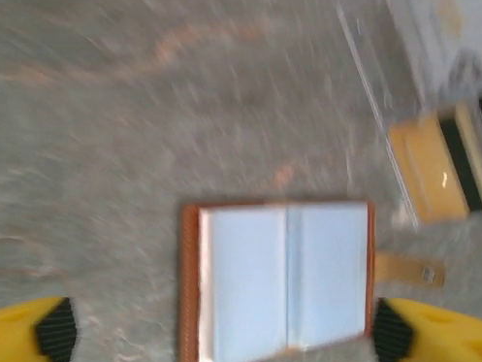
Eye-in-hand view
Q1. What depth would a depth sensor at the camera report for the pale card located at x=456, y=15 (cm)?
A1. approximately 25.6 cm

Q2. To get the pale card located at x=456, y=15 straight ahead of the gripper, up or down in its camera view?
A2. up

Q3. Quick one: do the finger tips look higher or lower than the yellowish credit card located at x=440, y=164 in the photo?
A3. lower

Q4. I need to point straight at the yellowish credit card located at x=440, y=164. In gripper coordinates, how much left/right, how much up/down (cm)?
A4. right by 16.3 cm; down by 4.5 cm

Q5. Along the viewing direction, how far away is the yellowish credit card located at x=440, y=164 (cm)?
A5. approximately 28.4 cm

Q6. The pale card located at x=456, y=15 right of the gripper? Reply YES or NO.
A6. YES

